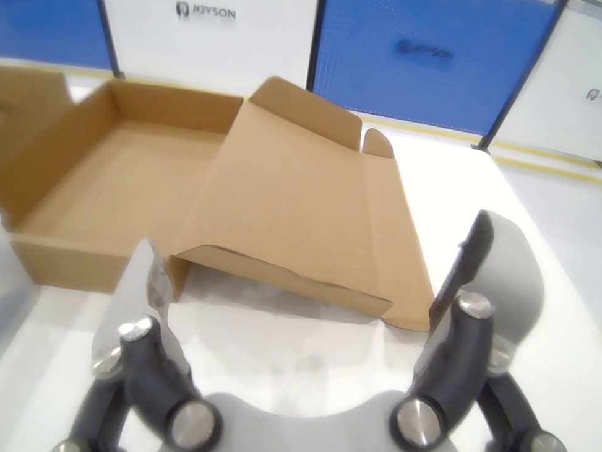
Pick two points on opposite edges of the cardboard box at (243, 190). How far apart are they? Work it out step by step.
Physical span ≈ 48.5 cm
Edges: (6, 162), (408, 211)
Apparent span = √((408 - 6)² + (211 - 162)²) = 405 px
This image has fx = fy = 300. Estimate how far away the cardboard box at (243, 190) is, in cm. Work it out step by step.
Depth = focal length × physical span / apparent span = 300 × 48.5 / 405 = 35.9 cm
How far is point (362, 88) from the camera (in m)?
2.23
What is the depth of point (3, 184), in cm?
29.6
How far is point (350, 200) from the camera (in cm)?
40.0
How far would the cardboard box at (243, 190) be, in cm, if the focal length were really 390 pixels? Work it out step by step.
Depth = focal length × physical span / apparent span = 390 × 48.5 / 405 = 46.7 cm
